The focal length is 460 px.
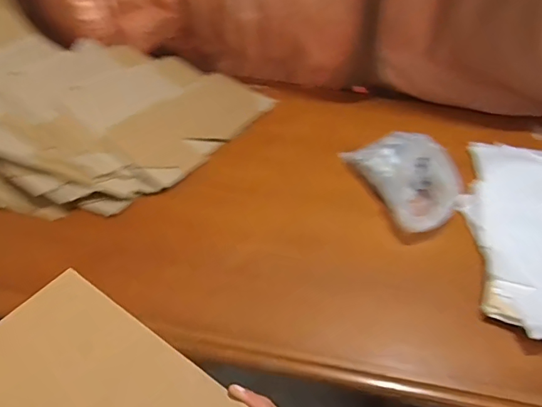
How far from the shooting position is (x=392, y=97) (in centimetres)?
116.8

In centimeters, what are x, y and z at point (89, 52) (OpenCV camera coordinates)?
(-43.0, -36.0, 113.5)

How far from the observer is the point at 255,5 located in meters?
1.10

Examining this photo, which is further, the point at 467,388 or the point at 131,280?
the point at 131,280

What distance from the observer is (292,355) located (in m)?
0.71

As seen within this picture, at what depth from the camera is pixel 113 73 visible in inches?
43.46

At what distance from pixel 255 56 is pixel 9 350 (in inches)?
37.64

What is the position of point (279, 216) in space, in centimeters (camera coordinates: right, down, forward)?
(1.7, 2.3, 85.4)

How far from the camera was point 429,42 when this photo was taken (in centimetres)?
121.2

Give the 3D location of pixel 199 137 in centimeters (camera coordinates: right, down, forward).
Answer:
(-16.3, -15.3, 107.7)

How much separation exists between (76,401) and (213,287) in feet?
1.32

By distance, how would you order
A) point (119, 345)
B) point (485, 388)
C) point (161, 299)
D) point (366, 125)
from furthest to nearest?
point (366, 125) → point (161, 299) → point (485, 388) → point (119, 345)

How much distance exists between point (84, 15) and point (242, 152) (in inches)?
23.78

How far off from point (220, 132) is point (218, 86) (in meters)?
0.13

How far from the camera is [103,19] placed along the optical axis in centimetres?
128.4

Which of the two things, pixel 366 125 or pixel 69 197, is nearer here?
pixel 69 197

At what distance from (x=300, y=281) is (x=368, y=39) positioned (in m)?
0.67

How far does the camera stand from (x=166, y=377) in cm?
40.1

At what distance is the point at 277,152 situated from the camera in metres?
1.03

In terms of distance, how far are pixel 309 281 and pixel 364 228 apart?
0.17 m

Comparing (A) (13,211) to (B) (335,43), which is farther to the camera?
(B) (335,43)

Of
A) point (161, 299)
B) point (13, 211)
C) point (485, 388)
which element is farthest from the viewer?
point (13, 211)

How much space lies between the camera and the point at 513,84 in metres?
1.15
